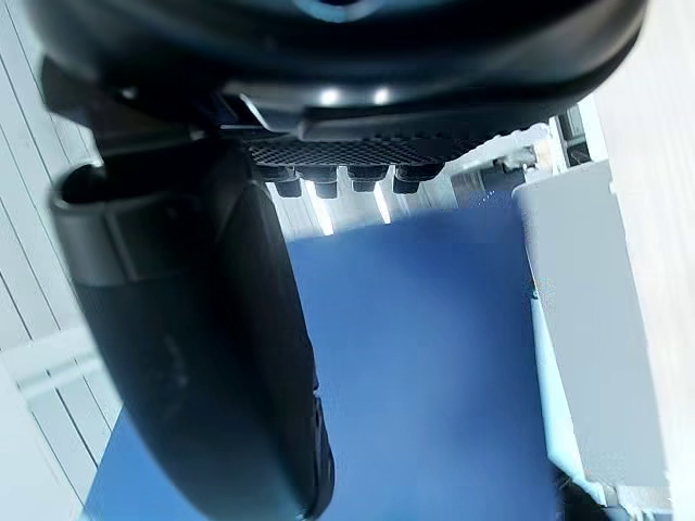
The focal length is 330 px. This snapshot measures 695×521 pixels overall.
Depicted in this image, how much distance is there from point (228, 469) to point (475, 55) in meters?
0.08

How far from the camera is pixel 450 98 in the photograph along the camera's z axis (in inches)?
2.40

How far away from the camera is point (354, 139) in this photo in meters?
0.08

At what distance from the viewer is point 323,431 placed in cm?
8.6

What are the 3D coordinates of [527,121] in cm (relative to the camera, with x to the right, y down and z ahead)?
(3.9, -3.1, 7.4)

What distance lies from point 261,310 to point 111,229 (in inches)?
1.00

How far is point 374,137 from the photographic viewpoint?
0.07 m

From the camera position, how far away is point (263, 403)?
0.198 feet

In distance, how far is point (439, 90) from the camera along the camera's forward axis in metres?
0.06

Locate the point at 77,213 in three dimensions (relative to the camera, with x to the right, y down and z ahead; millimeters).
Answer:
(-35, -6, 42)

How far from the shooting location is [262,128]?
0.07 meters

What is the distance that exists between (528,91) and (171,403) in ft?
0.28

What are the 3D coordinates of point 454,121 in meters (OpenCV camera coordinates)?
(0.022, -0.030, 0.070)

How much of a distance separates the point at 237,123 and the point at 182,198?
0.03 metres

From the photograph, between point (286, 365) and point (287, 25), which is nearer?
point (287, 25)

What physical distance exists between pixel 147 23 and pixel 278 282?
44 mm

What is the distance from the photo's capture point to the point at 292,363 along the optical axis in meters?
0.07

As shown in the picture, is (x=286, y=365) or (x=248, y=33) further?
(x=286, y=365)

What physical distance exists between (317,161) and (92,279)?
0.202 feet

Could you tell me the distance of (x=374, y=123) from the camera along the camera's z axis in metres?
0.07
